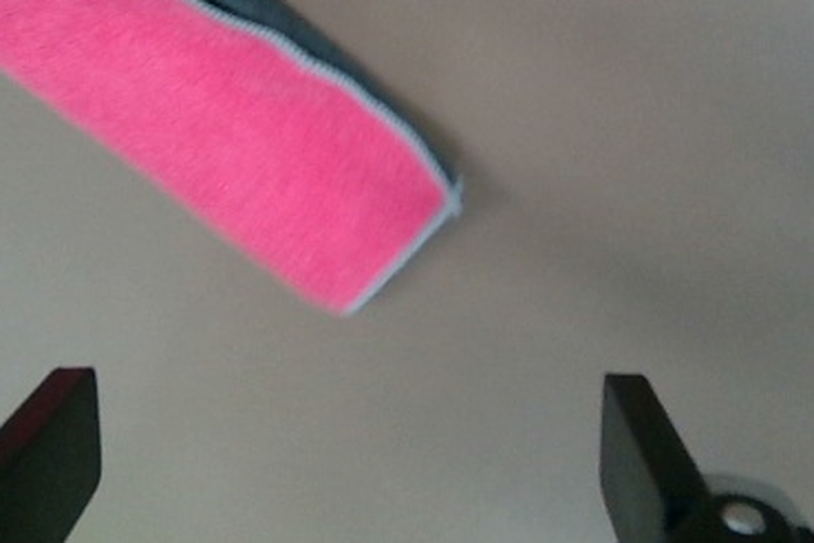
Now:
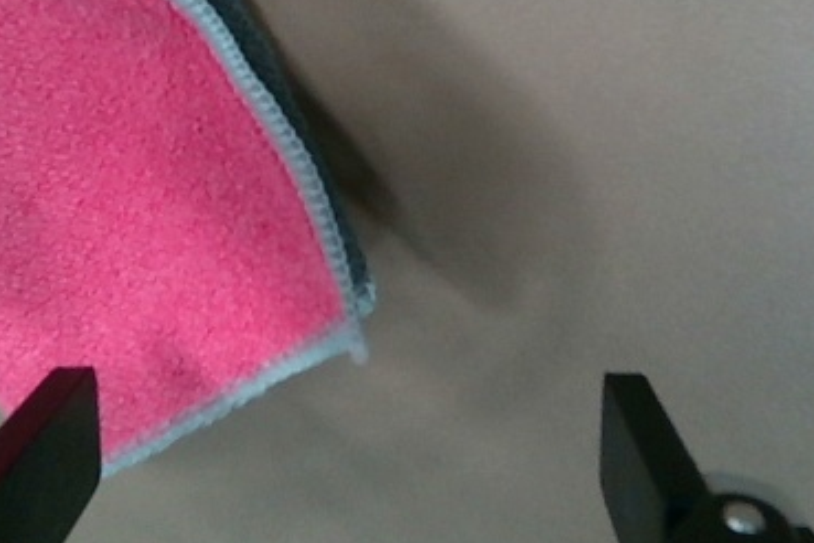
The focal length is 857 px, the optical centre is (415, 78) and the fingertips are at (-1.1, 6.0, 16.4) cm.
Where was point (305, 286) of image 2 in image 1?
[427, 187]
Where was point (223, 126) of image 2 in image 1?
[365, 127]
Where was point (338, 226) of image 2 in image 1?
[432, 157]
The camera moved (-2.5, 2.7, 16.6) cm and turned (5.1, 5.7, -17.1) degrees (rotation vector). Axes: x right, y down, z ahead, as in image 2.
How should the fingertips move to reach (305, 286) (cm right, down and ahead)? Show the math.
Match in image 1: (427, 187)
Lens distortion: small, but there's too little parallax to triangulate reliably
Estimated depth ~ 15.8 cm
Right of the camera = (x - centre x) * depth / focal length = (305 - 415) * 15.8 / 857 = -2.0 cm
Down from the camera = (y - centre y) * depth / focal length = (286 - 78) * 15.8 / 857 = 3.8 cm
From the fingertips = (right, down, depth) - fingertips = (-2.0, 3.8, 15.8) - (-1.1, 6.0, 16.4) = (-0.9, -2.2, -0.6) cm
Between the fingers? no
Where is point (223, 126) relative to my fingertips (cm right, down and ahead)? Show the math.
Match in image 1: (365, 127)
Lens distortion: small
With the camera's turn undone = (365, 127) rotated by (-5.1, -5.7, 17.1) degrees = (255, 174)
Parallax in y = 174 - 126 = 48 px
Pixels from centre = 174 - 78 = 96 px
Depth = (focal length * move down - pixels from centre * move ahead) / parallax = (857 * 2.7 - 96 * 16.6) / 48 = (2313.9 - 1593.6) / 48 = 720.3 / 48 = 15.0 cm
Right of the camera = (x - centre x) * depth / focal length = (223 - 415) * 15.0 / 857 = -3.4 cm
Down from the camera = (y - centre y) * depth / focal length = (126 - 78) * 15.0 / 857 = 0.8 cm
From the fingertips = (right, down, depth) - fingertips = (-3.4, 0.8, 15.0) - (-1.1, 6.0, 16.4) = (-2.3, -5.2, -1.4) cm
Between the fingers? no
